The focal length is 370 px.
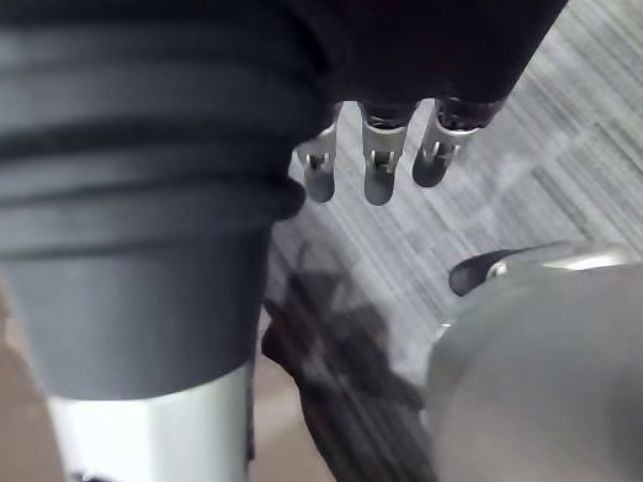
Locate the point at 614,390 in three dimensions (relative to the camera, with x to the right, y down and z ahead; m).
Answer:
(0.067, 0.034, 0.079)

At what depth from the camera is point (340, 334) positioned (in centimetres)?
64.4

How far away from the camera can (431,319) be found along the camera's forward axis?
57.9 centimetres

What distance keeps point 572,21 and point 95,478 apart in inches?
27.78

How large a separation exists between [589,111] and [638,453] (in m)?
0.585

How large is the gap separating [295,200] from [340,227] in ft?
1.934

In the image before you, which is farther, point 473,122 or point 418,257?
point 418,257

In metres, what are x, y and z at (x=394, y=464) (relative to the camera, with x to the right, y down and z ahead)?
(0.123, 0.374, 0.590)

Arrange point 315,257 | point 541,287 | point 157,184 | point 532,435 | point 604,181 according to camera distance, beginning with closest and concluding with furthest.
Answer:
1. point 157,184
2. point 532,435
3. point 541,287
4. point 604,181
5. point 315,257

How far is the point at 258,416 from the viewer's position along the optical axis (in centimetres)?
36.6

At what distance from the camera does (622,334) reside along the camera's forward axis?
0.284 feet

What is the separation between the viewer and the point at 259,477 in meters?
0.324

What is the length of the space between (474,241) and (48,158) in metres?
0.580

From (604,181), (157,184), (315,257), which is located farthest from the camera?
(315,257)

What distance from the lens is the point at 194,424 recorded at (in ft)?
0.192

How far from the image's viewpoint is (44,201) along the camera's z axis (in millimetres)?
48

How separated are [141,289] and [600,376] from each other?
9.9 centimetres

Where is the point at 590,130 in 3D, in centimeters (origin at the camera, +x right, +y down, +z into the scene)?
(37.2, -15.3, 51.4)

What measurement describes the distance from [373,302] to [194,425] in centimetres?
57.8

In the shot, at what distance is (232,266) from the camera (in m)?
0.058

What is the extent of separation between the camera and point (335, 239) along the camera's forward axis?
65.7 cm

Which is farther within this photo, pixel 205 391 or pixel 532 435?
pixel 532 435

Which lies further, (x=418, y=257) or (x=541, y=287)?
(x=418, y=257)
